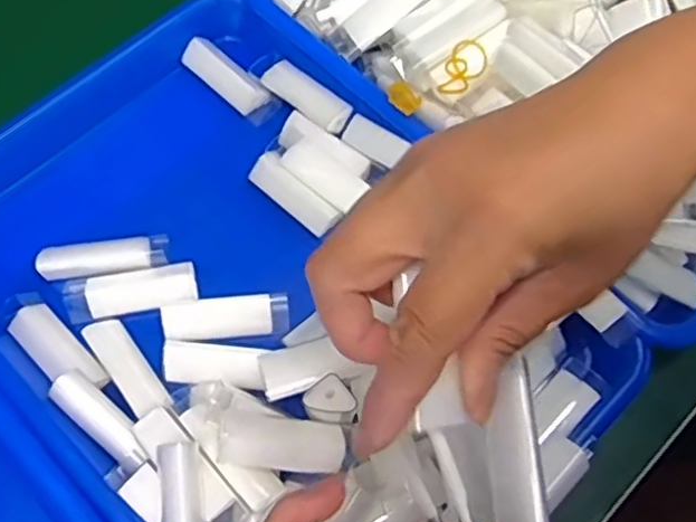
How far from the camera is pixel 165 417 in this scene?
30.5cm

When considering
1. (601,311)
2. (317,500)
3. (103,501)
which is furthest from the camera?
(601,311)

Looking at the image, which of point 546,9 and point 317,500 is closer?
point 317,500

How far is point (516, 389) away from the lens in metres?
0.224

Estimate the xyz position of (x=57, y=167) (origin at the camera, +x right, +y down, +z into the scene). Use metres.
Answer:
(-0.171, -0.055, 0.395)

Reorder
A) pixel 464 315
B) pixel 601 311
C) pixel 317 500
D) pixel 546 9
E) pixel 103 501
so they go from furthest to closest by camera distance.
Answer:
pixel 546 9, pixel 601 311, pixel 103 501, pixel 317 500, pixel 464 315

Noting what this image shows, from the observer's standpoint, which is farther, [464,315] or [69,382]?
[69,382]

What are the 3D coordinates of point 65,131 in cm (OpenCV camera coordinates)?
(-16.8, -7.7, 39.8)

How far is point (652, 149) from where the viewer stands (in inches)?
7.64

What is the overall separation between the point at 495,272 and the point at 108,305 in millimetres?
231

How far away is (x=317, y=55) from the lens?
394 mm

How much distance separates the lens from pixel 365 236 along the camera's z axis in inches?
7.69

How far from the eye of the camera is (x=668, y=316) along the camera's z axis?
1.125 ft

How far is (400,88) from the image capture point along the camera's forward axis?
1.206ft

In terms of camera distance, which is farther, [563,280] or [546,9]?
[546,9]

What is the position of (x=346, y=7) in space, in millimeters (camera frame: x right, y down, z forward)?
(-1, -146, 391)

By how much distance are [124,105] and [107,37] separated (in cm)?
97.9

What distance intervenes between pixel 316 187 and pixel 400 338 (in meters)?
0.197

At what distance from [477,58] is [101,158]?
226 mm

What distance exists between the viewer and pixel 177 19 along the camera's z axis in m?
0.407

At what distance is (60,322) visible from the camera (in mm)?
343

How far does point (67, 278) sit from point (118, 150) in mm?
96

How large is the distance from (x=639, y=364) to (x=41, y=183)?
340mm
